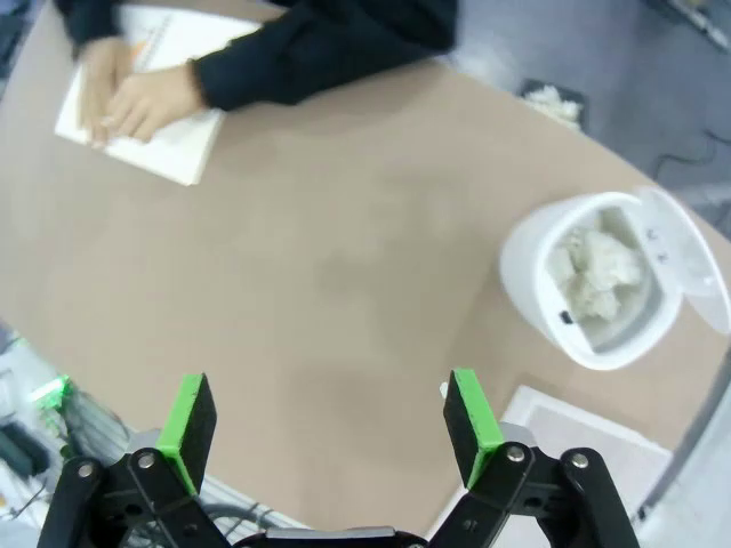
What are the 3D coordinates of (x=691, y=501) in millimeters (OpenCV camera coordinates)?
(1205, 806, 1037)

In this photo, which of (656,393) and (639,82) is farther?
(639,82)

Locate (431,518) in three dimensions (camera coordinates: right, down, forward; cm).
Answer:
(8.4, 30.4, 47.6)

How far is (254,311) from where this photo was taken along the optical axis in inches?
18.26

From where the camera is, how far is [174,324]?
47.9cm

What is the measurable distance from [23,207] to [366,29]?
0.57 meters

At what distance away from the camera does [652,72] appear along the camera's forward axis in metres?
1.14

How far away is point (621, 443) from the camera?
42.2cm

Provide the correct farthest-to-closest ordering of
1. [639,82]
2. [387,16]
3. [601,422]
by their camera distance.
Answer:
[639,82] > [601,422] > [387,16]

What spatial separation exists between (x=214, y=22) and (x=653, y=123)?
1.46 m

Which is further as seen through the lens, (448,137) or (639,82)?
(639,82)

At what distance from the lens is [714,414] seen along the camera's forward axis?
1.19 m

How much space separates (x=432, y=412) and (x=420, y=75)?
14.77 inches

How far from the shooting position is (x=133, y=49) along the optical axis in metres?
0.43

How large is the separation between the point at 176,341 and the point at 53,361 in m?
0.26

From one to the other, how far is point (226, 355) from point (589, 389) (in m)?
0.44

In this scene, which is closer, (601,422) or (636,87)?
(601,422)

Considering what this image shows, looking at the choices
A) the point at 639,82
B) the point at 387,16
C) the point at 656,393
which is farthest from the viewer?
the point at 639,82

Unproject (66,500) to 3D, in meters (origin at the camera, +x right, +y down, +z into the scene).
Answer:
(-0.069, 0.050, 0.068)

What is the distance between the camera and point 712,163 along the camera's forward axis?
3.770 ft

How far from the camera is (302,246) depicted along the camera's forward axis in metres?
0.45

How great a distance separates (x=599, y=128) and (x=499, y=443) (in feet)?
4.77

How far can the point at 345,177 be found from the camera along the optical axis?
1.416 ft
